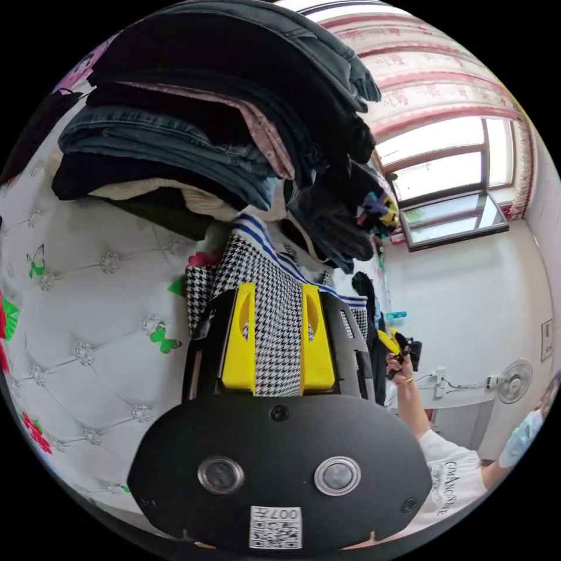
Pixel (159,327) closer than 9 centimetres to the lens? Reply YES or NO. NO
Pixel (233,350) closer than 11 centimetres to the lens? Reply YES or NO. YES
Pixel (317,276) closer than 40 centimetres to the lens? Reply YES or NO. NO
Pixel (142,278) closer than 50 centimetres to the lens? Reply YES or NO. YES
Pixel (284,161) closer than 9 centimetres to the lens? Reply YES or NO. NO
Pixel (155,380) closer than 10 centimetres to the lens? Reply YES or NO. NO
